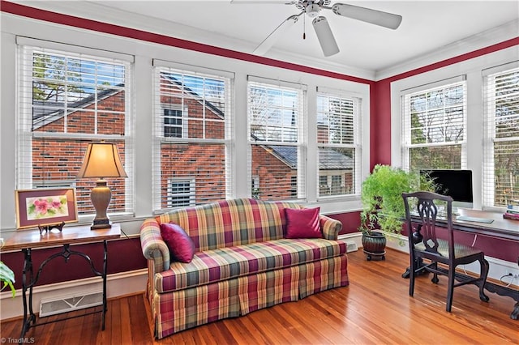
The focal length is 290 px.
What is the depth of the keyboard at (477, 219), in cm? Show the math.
Endpoints: (456, 217), (493, 221)
True size ≈ 37.9 cm
Apparent size = √((493 − 456)² + (221 − 217)²) = 37 px
Distance from the camera = focal length × true size ÷ apparent size = 290 × 37.9 ÷ 37 = 297.1 cm
